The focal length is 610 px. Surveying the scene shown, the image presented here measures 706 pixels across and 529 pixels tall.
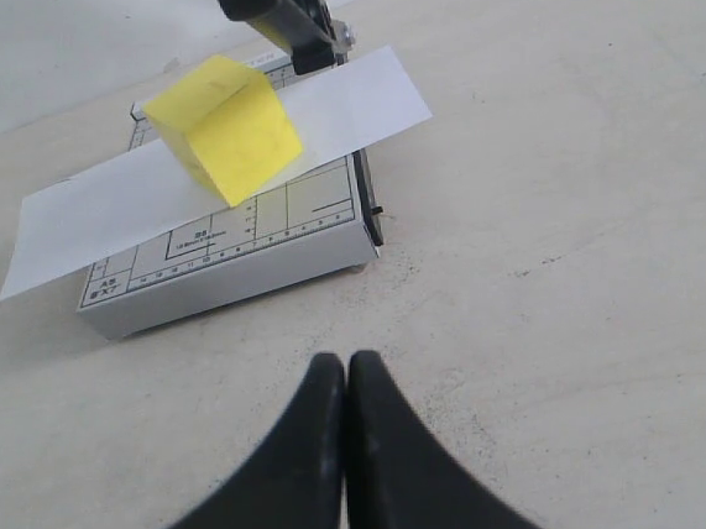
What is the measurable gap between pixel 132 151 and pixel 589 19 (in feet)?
1.173

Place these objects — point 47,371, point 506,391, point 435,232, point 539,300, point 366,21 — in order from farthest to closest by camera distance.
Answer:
1. point 366,21
2. point 47,371
3. point 435,232
4. point 539,300
5. point 506,391

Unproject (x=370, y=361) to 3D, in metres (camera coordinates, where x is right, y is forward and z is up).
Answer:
(0.003, 0.113, -0.018)

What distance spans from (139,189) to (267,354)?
170mm

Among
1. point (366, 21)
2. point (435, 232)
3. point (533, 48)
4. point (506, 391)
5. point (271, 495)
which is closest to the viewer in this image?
point (271, 495)

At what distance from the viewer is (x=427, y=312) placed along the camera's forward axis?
0.324 m

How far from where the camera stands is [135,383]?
14.35 inches

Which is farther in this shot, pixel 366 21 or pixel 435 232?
pixel 366 21

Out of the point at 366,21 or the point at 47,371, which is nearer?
the point at 47,371

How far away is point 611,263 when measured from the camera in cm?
30.4

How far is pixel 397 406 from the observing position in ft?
0.312

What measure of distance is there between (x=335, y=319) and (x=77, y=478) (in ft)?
0.528

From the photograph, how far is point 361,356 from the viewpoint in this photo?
11.2 centimetres

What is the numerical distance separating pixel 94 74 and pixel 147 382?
1.392 feet

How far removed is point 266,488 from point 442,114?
0.390 m

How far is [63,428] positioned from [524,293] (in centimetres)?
27.2

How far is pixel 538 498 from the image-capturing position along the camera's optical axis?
24.7 cm

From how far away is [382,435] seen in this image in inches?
3.42

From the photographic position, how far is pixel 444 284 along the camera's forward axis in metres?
0.331

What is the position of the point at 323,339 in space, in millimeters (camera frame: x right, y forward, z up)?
(-16, 336, -41)

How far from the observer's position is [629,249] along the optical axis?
30.5 centimetres

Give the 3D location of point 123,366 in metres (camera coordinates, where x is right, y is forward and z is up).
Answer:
(-0.141, 0.378, -0.062)

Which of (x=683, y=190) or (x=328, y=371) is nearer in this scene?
(x=328, y=371)
